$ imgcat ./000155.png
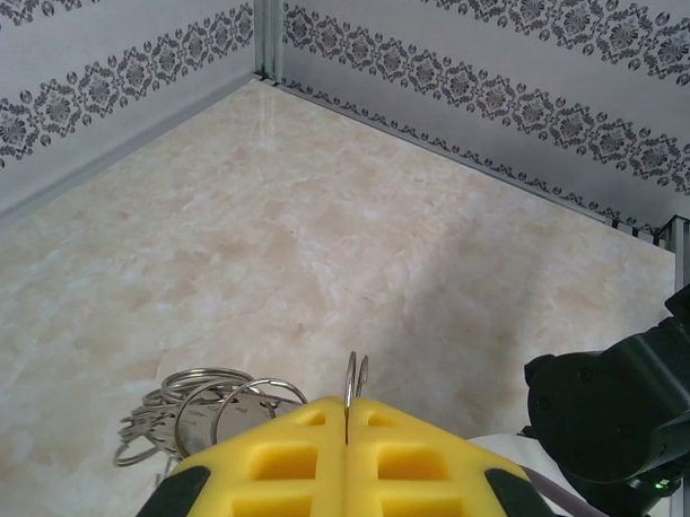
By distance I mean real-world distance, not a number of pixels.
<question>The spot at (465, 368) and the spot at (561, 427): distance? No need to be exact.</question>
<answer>23 cm.</answer>
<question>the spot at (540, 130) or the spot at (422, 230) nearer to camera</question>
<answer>The spot at (422, 230).</answer>
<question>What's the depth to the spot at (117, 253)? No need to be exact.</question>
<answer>49 cm.</answer>
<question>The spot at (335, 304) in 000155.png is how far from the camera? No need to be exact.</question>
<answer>48 cm.</answer>
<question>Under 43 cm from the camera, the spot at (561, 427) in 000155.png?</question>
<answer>Yes.</answer>
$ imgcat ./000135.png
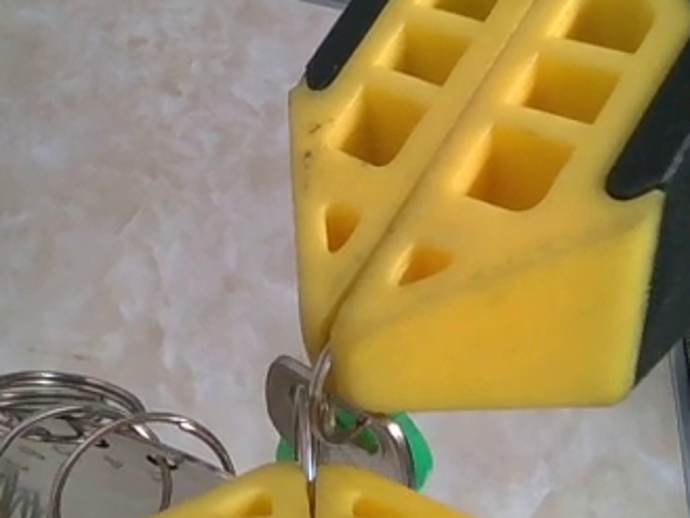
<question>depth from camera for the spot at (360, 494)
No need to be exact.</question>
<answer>9 cm.</answer>
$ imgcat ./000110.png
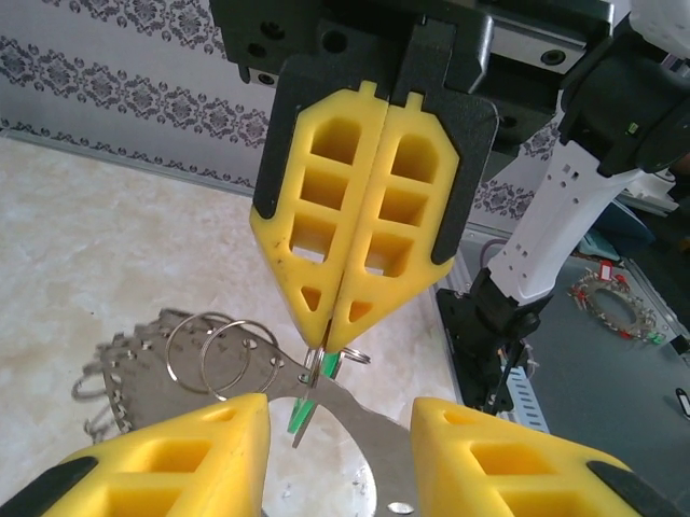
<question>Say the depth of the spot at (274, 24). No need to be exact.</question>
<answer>12 cm.</answer>
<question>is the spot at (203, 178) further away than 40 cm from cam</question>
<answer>Yes.</answer>
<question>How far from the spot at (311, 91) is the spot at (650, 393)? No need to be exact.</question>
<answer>80 cm.</answer>
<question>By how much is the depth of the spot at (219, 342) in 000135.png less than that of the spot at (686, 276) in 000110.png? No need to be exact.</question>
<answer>263 cm.</answer>
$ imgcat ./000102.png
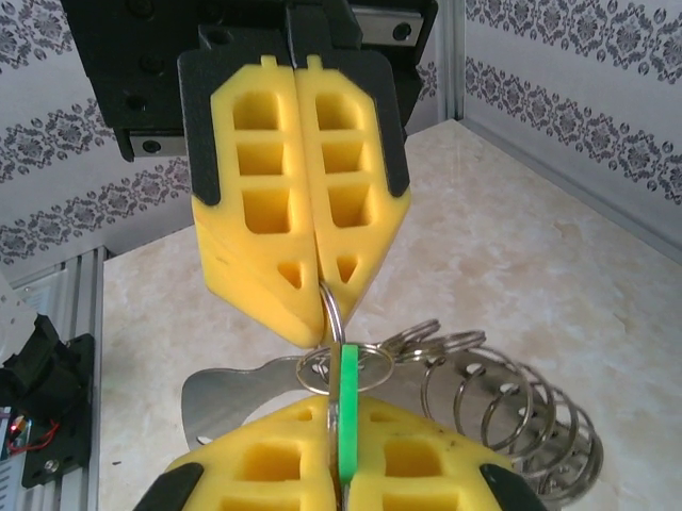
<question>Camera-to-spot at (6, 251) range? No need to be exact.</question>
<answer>70 cm.</answer>
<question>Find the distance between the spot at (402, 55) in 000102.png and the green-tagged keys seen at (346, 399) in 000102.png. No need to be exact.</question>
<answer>13 cm.</answer>
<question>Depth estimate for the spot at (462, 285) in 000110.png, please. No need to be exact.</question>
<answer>71 cm.</answer>
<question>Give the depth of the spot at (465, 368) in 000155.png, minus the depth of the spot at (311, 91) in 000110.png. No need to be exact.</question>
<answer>35 cm.</answer>
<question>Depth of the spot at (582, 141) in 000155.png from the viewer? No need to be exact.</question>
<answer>66 cm.</answer>
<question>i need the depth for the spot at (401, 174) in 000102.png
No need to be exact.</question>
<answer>10 cm.</answer>
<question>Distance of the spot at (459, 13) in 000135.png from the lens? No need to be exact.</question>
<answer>12 cm.</answer>
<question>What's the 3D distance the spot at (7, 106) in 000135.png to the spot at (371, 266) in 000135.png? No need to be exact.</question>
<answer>46 cm.</answer>
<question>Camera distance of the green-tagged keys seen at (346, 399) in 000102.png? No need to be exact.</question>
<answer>5 cm.</answer>
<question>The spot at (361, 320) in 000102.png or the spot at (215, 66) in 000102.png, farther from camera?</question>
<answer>The spot at (361, 320) in 000102.png.</answer>
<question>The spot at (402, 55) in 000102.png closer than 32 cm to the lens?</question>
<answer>Yes.</answer>
